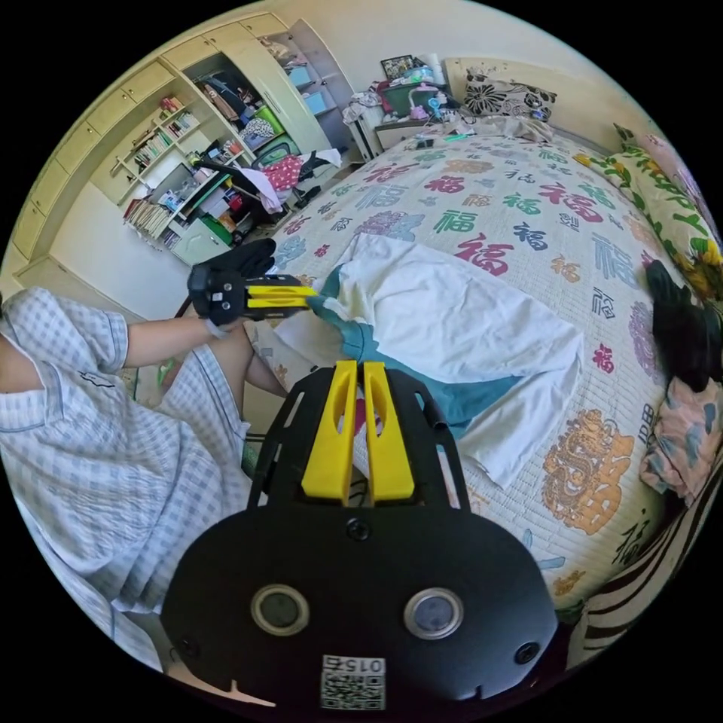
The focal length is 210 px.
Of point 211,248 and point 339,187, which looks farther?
point 211,248

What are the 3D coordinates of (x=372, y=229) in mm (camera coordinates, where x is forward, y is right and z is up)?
(502, 23, 368)

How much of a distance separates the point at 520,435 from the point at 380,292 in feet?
1.108

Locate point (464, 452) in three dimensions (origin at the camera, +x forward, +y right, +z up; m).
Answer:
(0.258, 0.137, -0.116)

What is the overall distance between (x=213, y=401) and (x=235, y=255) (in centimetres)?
45.9

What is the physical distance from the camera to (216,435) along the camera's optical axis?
33.7 cm

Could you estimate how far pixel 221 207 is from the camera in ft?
5.147

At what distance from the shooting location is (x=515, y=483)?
21.5 centimetres

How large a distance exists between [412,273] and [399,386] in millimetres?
366

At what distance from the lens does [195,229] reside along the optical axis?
137.9cm

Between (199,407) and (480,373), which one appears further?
(199,407)

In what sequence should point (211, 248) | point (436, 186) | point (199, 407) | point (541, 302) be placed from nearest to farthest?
1. point (541, 302)
2. point (199, 407)
3. point (436, 186)
4. point (211, 248)

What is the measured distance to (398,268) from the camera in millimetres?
412

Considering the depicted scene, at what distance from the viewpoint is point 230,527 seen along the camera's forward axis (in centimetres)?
4.1

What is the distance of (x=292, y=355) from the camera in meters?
0.440

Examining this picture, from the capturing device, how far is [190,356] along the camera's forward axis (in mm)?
418

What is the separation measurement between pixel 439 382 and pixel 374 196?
2.164 feet

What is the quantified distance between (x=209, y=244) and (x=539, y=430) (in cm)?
258.9

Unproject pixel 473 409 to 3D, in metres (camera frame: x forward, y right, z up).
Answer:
(0.263, 0.149, -0.057)

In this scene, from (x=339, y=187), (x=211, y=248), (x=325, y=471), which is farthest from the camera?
(x=211, y=248)

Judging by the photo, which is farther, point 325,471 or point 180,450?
point 180,450

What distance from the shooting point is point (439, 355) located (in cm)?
31.9

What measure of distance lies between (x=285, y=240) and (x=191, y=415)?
0.649 meters
